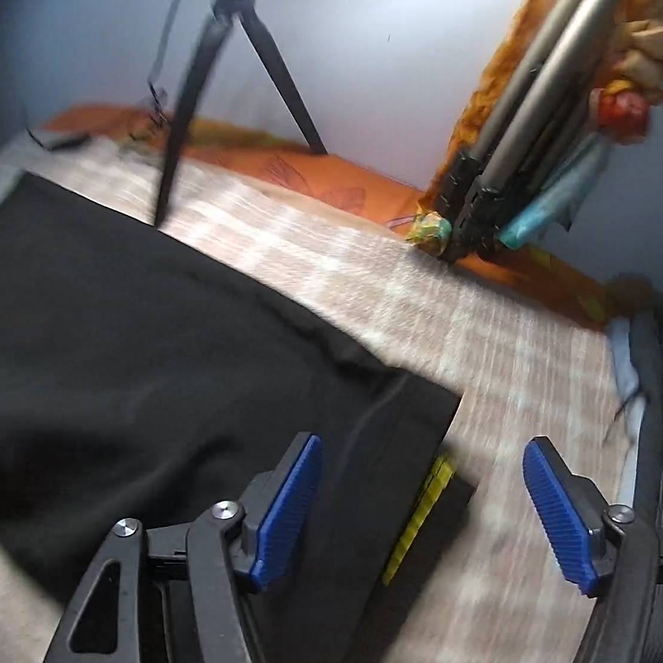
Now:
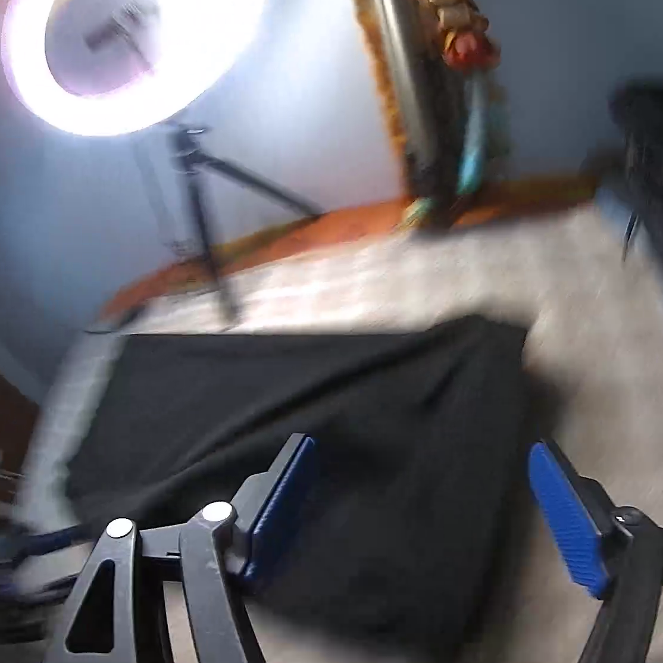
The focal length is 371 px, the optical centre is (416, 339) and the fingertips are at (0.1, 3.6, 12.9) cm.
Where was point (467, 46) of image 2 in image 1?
[629, 106]
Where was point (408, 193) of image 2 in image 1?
[431, 193]
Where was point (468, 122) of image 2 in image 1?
[560, 176]
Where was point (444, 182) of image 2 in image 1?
[492, 218]
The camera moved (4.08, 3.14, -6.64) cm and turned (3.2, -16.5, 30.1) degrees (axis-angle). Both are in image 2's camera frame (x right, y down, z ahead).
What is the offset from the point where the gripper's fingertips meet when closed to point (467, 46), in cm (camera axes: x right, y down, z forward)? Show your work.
Same point in image 1: (629, 106)
Lens distortion: significant, but it mostly cancels in the depth
Corrected for the turn = (629, 106) rotated by (-3.2, 16.5, -30.1) degrees = (605, -16)
Shift in x = 605 - 467 = 138 px
Pixels from centre = 605 - 416 = 189 px
Depth = (focal length * move right - pixels from centre * move ahead) / shift = (371 * 4.08 - 189 * (-6.64)) / 138 = (1513.68 - (-1254.96)) / 138 = 2768.64 / 138 = 20.1 cm
Right of the camera: about 3.6 cm
Down from the camera: about -21.0 cm
Offset = (right, down, depth) - fingertips = (3.6, -21.0, 20.1) - (0.1, 3.6, 12.9) = (3.5, -24.6, 7.2) cm
Would closing now pinch that exact spot? no
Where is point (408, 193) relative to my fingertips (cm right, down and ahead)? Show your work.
Same point in image 1: (431, 193)
Lens distortion: small
Corrected for the turn = (431, 193) rotated by (-3.2, 16.5, -30.1) degrees = (463, 197)
Shift in x = 463 - 408 = 55 px
Pixels from centre = 463 - 416 = 47 px
Depth = (focal length * move right - pixels from centre * move ahead) / shift = (371 * 4.08 - 47 * (-6.64)) / 55 = (1513.68 - (-312.08)) / 55 = 1825.76 / 55 = 33.2 cm
Right of the camera: about -0.7 cm
Down from the camera: about -13.8 cm
Offset = (right, down, depth) - fingertips = (-0.7, -13.8, 33.2) - (0.1, 3.6, 12.9) = (-0.8, -17.4, 20.3) cm
Would closing now pinch that exact spot? no
